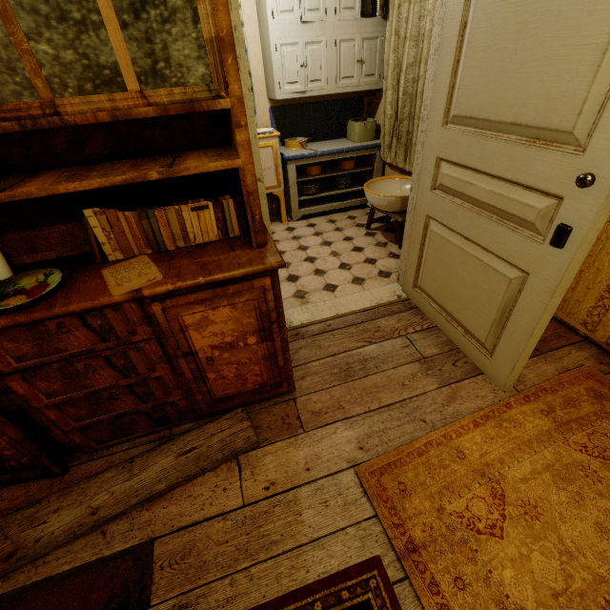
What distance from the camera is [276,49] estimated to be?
3100 millimetres

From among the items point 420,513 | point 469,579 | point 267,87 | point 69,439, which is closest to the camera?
point 469,579

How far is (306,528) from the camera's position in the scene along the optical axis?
137 centimetres

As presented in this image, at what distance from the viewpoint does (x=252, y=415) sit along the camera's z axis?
6.01 feet

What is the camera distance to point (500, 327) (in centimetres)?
173

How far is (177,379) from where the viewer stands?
1602mm

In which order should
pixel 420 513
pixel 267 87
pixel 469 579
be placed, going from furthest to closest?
pixel 267 87
pixel 420 513
pixel 469 579

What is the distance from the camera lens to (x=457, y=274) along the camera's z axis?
194 centimetres

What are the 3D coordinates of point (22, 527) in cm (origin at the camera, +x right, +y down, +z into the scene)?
(-130, 103, 141)

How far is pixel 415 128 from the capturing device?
3.12 metres

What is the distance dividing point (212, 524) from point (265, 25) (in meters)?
4.18

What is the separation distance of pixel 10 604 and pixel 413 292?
2769 mm

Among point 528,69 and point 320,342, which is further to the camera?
point 320,342

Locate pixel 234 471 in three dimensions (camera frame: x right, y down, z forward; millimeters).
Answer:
(-363, 863, 1582)

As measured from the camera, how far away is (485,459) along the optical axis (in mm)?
1526

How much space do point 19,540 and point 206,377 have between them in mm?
1036

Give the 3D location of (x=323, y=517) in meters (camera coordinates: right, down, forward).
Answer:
(0.09, 0.97, 1.40)

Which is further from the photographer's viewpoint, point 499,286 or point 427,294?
point 427,294

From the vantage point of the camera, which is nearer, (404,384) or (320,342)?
(404,384)

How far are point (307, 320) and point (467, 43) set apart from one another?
1.86 metres

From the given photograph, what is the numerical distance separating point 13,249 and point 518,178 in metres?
2.40

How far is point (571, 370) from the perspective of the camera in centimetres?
193

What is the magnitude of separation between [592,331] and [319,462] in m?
2.03
